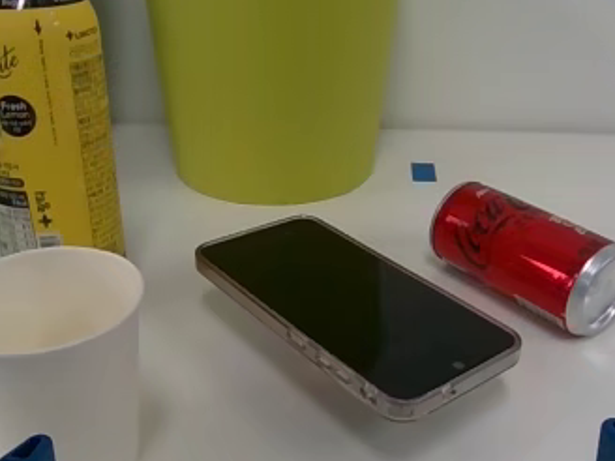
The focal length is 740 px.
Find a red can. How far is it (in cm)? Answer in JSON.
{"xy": [533, 255], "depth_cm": 38.5}
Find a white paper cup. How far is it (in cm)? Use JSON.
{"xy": [47, 366], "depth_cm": 23.9}
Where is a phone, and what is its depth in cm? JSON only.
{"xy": [360, 313], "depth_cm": 33.9}
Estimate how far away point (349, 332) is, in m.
0.325
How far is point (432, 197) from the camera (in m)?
0.548
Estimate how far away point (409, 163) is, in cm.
60.9
